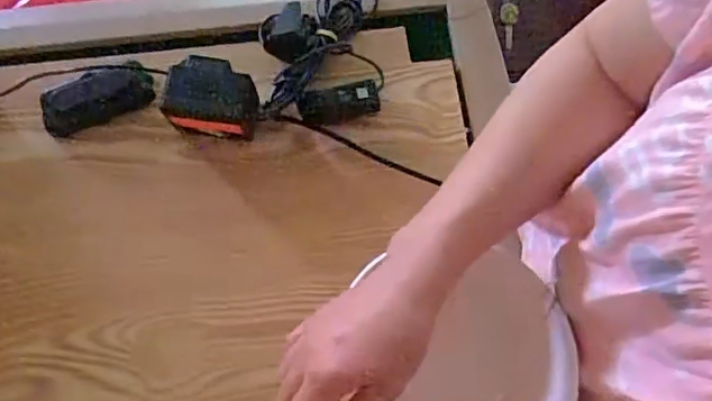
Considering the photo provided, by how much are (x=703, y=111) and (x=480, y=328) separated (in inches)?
15.08

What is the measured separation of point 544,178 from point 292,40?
0.306m

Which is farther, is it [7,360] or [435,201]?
[7,360]

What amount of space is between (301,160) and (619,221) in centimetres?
32.8

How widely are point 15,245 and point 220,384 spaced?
236 mm

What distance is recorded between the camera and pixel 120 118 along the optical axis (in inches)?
24.87

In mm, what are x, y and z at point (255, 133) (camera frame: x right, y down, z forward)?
(-98, -66, 613)

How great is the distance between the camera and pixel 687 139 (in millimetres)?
306

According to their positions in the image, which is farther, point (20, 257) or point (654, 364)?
point (20, 257)

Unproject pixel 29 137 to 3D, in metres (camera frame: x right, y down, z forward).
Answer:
(-0.326, -0.064, 0.625)

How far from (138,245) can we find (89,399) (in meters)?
0.135

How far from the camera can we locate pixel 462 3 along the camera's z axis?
2.212 feet

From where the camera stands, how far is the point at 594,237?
39.2cm

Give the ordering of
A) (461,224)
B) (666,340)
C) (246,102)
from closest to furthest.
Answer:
(666,340) < (461,224) < (246,102)

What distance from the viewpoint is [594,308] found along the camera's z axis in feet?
1.357

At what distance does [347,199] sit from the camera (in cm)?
61.5

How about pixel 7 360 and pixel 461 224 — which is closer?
pixel 461 224

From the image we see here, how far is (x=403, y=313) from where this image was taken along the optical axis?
402 millimetres

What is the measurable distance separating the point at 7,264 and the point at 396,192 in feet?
1.212

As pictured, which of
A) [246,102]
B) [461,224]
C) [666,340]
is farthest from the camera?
[246,102]

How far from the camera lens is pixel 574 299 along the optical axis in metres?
0.440

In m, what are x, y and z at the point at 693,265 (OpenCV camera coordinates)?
(0.153, 0.028, 0.311)

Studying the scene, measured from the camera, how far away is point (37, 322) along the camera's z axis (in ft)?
1.925
